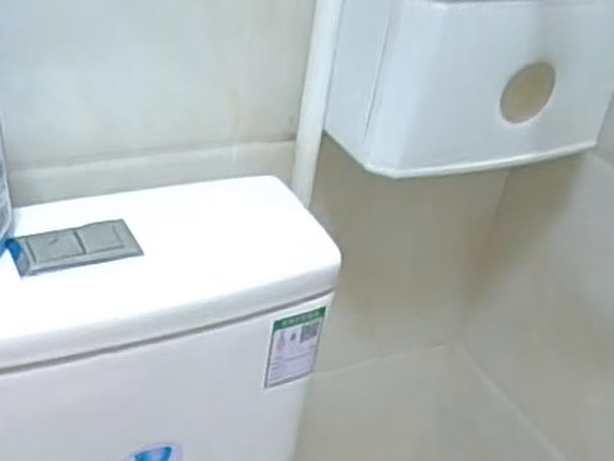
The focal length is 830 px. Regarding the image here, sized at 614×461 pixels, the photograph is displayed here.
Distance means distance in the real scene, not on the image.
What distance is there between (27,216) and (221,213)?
139 millimetres

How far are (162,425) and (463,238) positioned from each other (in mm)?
442

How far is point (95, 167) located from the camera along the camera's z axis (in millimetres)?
657

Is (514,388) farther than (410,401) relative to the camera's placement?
No

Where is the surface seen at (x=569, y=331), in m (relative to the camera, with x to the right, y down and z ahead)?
(0.268, 0.104, 0.885)

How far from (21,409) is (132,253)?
22.9cm

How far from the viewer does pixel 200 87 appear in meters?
0.673

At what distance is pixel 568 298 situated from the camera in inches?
34.79

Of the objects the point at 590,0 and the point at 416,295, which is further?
the point at 416,295

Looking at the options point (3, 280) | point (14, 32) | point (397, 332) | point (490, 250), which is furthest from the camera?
point (397, 332)

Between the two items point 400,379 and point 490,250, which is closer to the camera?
point 490,250

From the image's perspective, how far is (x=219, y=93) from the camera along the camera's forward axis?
684 millimetres

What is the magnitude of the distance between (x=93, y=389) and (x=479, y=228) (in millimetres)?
485

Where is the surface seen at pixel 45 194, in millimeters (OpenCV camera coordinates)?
(-206, -29, 642)

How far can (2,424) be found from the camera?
0.679 metres

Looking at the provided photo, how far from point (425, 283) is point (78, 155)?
20.54 inches

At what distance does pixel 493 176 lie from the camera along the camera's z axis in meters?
0.940

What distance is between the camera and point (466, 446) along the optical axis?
1.042 meters

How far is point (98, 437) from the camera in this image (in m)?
0.709

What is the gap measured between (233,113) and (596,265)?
39.2 cm

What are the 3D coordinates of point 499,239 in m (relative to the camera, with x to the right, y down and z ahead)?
(0.212, 0.010, 0.955)

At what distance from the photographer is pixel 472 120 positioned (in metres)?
0.650

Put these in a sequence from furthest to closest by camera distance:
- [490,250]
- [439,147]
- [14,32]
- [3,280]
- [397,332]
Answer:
[397,332]
[490,250]
[439,147]
[14,32]
[3,280]
